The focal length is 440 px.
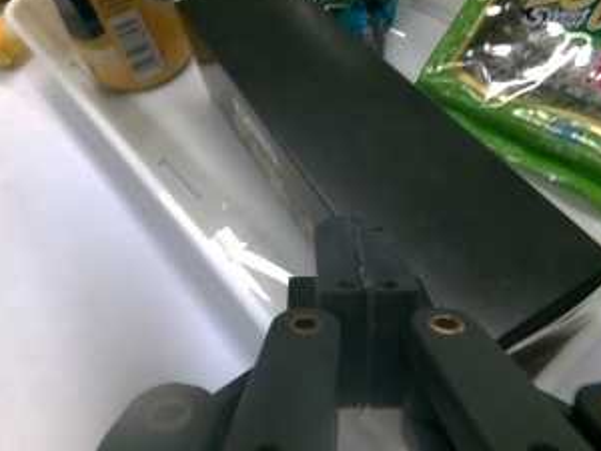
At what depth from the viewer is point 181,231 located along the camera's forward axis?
0.188 m

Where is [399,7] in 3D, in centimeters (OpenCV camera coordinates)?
(6.0, -13.1, 25.8)

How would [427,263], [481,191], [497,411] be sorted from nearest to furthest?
[497,411] → [427,263] → [481,191]

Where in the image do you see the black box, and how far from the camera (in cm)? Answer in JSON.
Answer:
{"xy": [387, 137], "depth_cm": 14.6}

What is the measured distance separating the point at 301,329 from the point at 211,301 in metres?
0.105

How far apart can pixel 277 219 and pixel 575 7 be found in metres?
0.153

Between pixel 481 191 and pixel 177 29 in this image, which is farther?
pixel 177 29

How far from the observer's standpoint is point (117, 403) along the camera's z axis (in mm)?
152

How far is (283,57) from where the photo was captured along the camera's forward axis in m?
0.172

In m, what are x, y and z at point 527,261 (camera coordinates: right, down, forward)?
(0.062, 0.010, 0.117)

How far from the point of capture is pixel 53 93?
0.833 feet

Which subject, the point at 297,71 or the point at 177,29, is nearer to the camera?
the point at 297,71

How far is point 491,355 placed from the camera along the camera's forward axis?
0.202ft

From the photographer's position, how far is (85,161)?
22.0 cm

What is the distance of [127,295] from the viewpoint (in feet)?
0.574

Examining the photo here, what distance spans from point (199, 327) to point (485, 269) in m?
0.103

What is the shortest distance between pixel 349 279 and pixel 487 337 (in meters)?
0.025

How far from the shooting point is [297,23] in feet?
0.597

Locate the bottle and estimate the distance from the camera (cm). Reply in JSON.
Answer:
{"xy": [121, 37], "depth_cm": 21.7}
